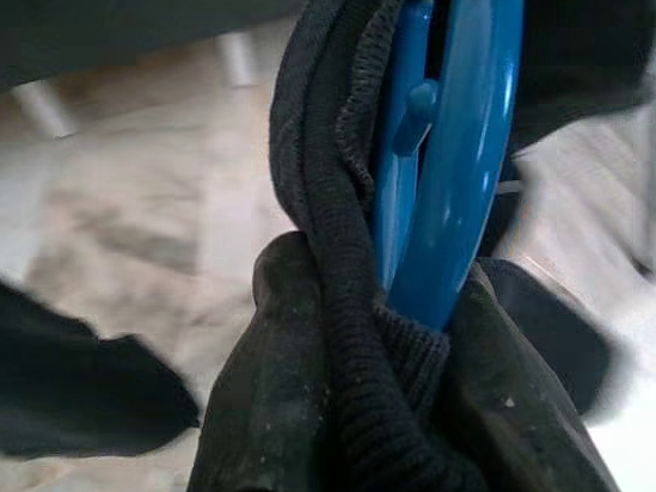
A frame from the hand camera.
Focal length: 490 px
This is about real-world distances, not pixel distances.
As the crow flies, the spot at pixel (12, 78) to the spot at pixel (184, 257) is 0.425 metres.
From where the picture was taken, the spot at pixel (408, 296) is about 0.064 metres away.
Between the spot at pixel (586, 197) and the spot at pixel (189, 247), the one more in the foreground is the spot at pixel (189, 247).
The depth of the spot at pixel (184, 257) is 0.859 metres.
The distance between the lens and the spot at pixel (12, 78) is 0.827 metres.
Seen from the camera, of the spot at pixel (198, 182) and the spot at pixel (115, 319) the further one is the spot at pixel (198, 182).
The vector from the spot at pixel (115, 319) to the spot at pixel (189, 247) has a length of 0.170 metres.
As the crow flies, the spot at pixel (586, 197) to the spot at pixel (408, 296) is 1.088 metres.
